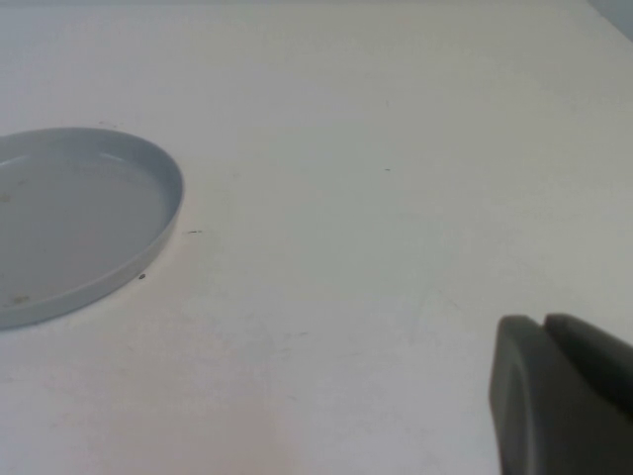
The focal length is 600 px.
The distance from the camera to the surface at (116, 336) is 0.318 m.
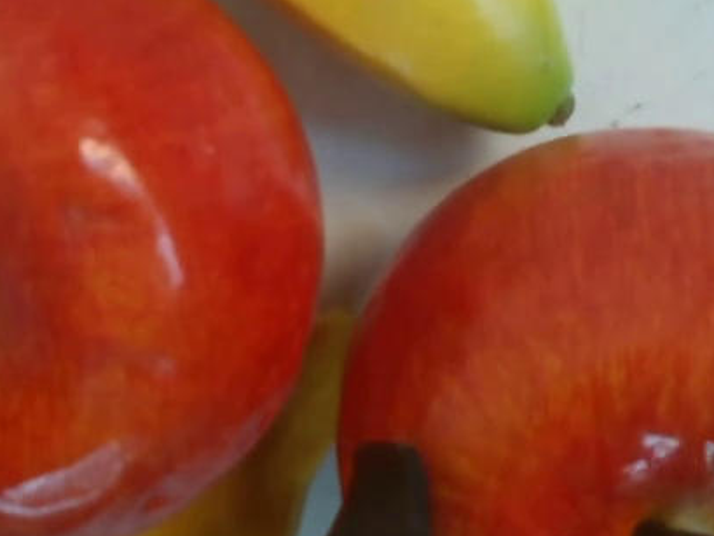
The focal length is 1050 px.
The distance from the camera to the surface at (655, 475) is 0.114 m.
